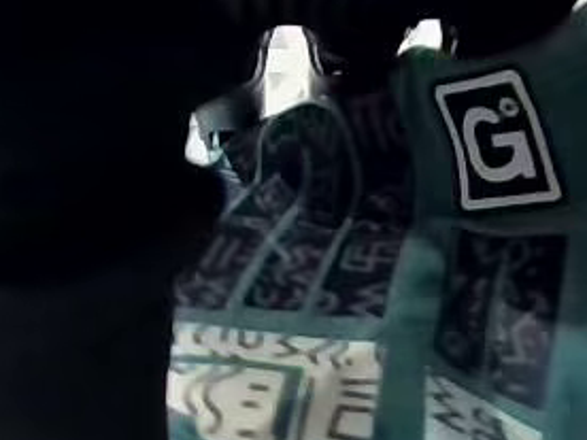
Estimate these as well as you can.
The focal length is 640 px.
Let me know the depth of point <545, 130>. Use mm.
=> 107 millimetres
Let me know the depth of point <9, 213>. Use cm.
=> 5.2 centimetres
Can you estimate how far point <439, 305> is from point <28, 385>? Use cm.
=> 6.9 centimetres
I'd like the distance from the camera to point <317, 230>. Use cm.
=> 12.6 centimetres
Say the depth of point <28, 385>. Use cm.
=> 5.8 centimetres
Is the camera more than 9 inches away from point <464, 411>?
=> no
